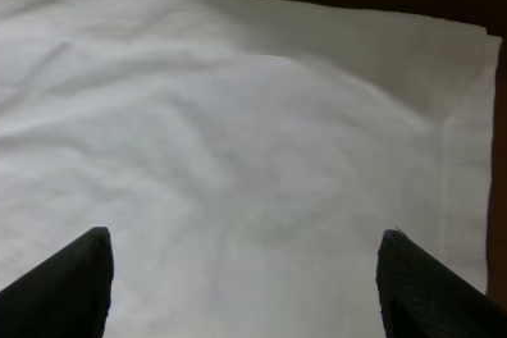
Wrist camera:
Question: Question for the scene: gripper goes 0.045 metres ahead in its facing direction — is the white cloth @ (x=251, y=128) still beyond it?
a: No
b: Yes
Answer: b

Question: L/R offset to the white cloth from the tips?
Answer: 0.002 metres right.

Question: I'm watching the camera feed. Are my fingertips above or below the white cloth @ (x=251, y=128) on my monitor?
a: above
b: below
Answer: b

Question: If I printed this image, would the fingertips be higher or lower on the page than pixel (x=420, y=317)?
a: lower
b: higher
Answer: b

